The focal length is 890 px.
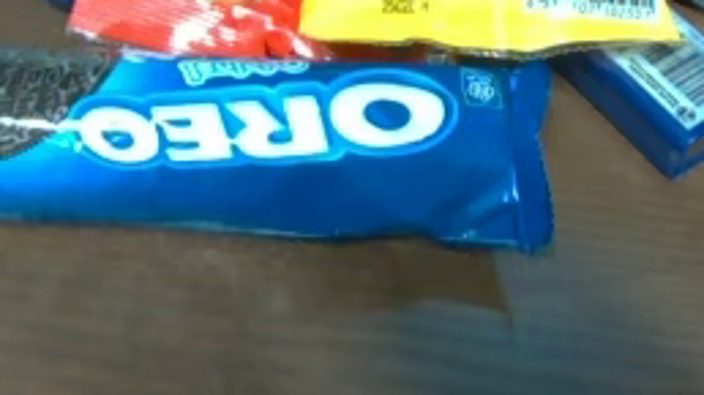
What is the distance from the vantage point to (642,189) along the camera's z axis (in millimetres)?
261

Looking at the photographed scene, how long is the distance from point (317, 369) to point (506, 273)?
0.058 metres

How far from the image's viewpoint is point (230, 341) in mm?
231

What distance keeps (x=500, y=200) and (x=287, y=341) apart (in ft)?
0.213

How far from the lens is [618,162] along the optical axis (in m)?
0.267

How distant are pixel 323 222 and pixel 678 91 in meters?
0.112

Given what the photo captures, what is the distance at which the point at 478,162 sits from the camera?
0.738 ft

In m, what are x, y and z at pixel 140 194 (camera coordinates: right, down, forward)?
(-0.050, -0.001, 0.223)

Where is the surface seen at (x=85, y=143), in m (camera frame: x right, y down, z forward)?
(-0.061, -0.013, 0.217)

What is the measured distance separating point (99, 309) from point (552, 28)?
13.8 cm

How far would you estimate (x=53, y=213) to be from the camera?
0.747 ft

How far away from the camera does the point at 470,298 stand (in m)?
0.239

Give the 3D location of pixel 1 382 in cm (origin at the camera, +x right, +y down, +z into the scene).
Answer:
(-8.1, 4.3, 22.4)

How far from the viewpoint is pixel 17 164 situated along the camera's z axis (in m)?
0.217

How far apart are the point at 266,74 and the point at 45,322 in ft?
0.269

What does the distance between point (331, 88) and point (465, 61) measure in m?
0.039

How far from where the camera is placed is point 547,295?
0.240 meters

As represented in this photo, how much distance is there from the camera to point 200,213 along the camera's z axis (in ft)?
0.750
